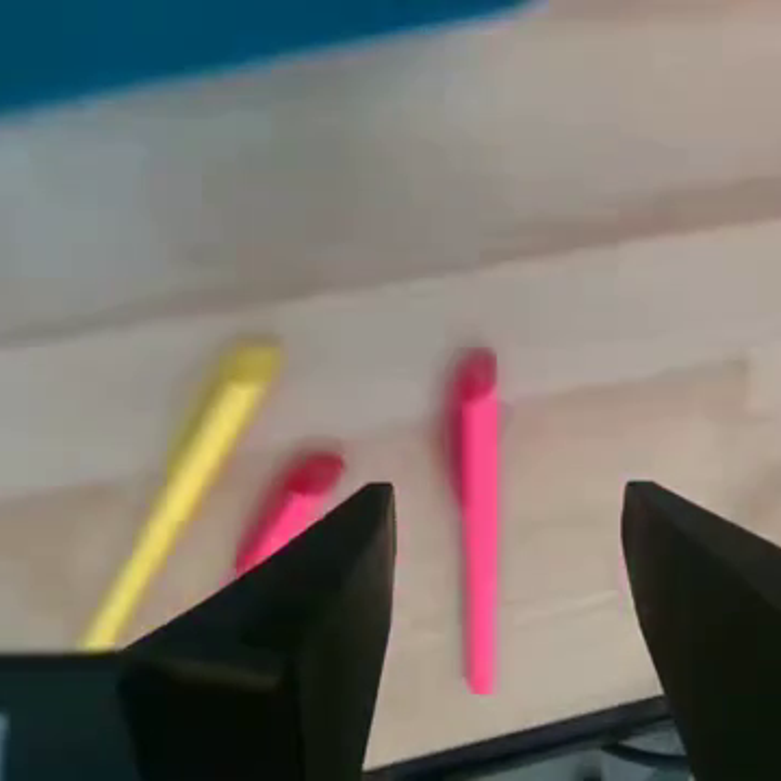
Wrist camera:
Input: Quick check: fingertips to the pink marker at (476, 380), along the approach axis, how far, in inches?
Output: Close to 4.4 inches.
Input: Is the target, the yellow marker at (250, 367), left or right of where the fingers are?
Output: Left, that's it.
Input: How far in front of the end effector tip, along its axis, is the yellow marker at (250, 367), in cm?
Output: 10.0 centimetres more.
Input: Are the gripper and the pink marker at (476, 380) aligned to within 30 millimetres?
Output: yep
